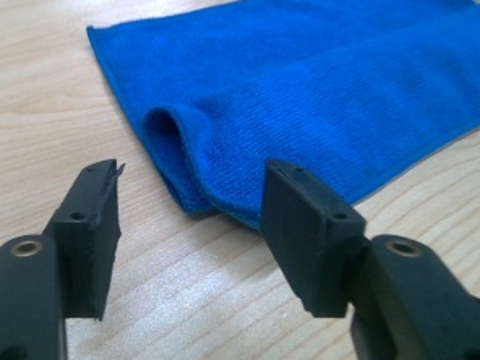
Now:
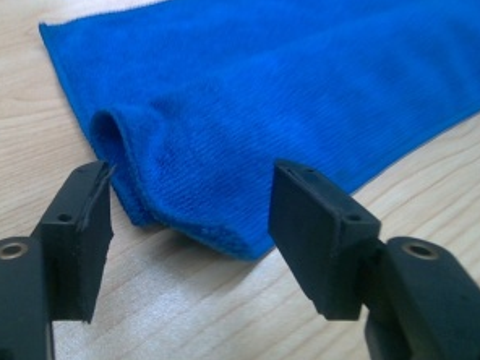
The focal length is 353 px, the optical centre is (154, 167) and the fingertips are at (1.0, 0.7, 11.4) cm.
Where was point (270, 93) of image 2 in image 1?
[304, 97]
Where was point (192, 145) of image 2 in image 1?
[239, 141]
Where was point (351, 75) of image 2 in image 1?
[375, 83]
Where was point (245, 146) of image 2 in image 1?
[285, 144]
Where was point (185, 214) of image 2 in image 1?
[235, 202]
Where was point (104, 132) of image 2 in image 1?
[157, 127]
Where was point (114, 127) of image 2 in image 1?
[171, 123]
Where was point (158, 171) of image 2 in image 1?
[208, 164]
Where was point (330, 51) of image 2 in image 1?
[355, 61]
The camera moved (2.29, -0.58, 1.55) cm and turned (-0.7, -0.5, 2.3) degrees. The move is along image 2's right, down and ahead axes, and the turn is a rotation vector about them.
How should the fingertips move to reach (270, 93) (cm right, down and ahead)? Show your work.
Match in image 1: (304, 97)
Lens distortion: small
With the camera's turn undone = (304, 97) rotated by (0.7, 0.5, -2.3) degrees = (305, 86)
Parallax in x = 305 - 270 = 35 px
Pixels from centre = 305 - 154 = 151 px
Depth = (focal length · move right - pixels from centre · move ahead) / parallax = (353 · 2.29 - 151 · 1.55) / 35 = (808.37 - 234.05) / 35 = 574.32 / 35 = 16.4 cm
Right of the camera = (x - centre x) · depth / focal length = (270 - 154) · 16.4 / 353 = 5.4 cm
Down from the camera = (y - centre y) · depth / focal length = (93 - 167) · 16.4 / 353 = -3.4 cm
From the fingertips = (right, down, depth) - fingertips = (5.4, -3.4, 16.4) - (1.0, 0.7, 11.4) = (4.4, -4.1, 5.0) cm
Would the fingertips close on that exact spot? no
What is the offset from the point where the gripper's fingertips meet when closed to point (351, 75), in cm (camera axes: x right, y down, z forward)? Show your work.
Match in image 1: (375, 83)
Lens distortion: small, but the parallax is too slight for a reliable depth
Depth by eye ≈ 18.6 cm
Right of the camera = (x - centre x) · depth / focal length = (351 - 154) · 18.6 / 353 = 10.4 cm
Down from the camera = (y - centre y) · depth / focal length = (75 - 167) · 18.6 / 353 = -4.8 cm
From the fingertips = (right, down, depth) - fingertips = (10.4, -4.8, 18.6) - (1.0, 0.7, 11.4) = (9.4, -5.5, 7.2) cm
Would the fingertips close on that exact spot? no
